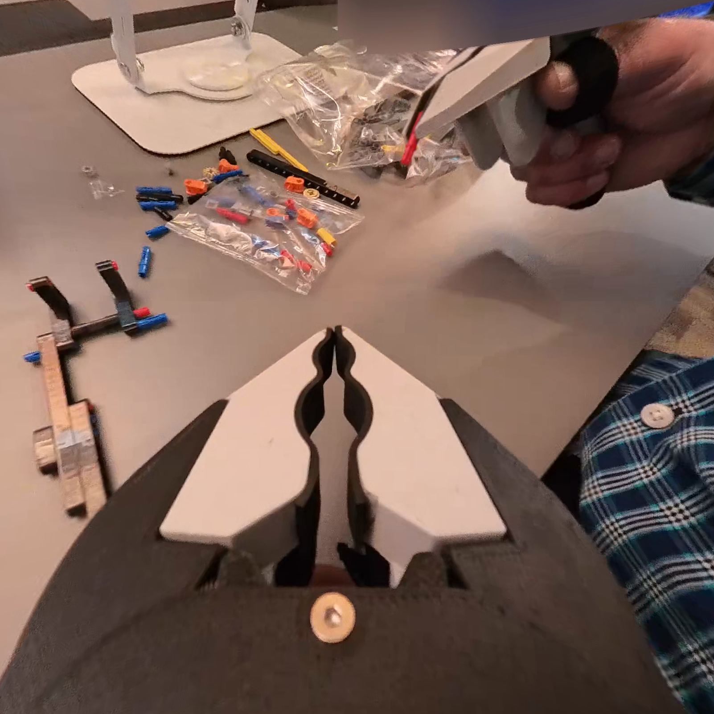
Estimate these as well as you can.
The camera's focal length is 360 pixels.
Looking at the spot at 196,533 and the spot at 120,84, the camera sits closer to the spot at 196,533.
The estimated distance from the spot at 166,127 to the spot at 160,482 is 346 mm.
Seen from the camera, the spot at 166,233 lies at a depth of 247 mm.
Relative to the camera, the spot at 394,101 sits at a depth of 358 mm.
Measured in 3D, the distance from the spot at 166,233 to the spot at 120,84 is 203 mm.
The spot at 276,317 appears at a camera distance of 224 mm.
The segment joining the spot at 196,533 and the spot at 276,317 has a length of 174 mm.
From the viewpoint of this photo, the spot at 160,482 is 70 mm away.
